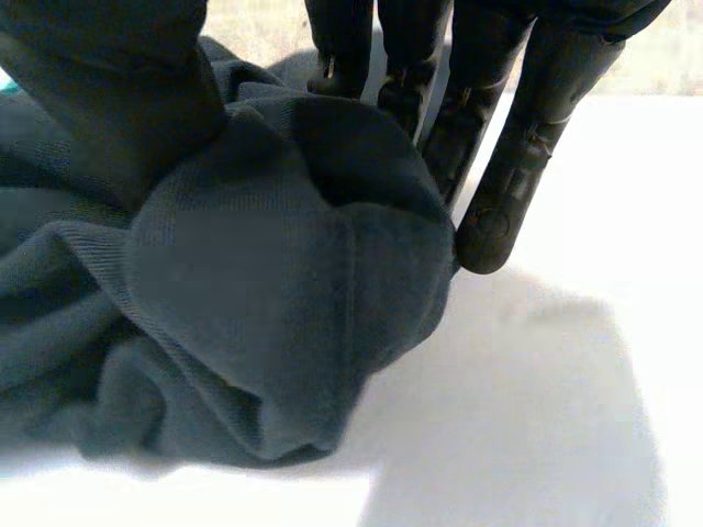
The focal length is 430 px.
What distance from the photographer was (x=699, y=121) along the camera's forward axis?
0.364 metres

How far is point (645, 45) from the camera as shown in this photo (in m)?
0.495

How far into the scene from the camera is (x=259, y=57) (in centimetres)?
74.9

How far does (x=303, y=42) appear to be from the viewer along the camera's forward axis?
69.6 centimetres

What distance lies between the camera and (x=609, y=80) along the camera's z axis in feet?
1.718

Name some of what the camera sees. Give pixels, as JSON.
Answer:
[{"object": "dark garment", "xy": [254, 318]}, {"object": "table", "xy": [527, 407]}]
